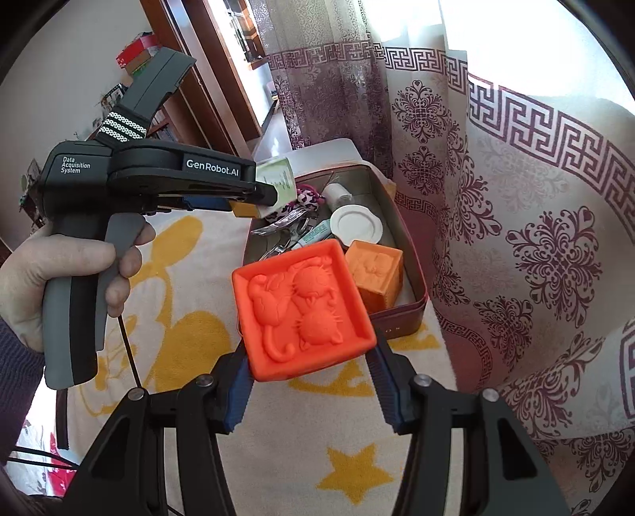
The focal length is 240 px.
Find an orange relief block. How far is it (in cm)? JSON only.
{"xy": [303, 316], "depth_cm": 9.6}
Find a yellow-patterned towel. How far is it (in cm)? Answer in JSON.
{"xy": [314, 447], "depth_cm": 18.2}
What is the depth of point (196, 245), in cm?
41.8
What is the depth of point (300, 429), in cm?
19.5
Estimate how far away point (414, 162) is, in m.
0.49
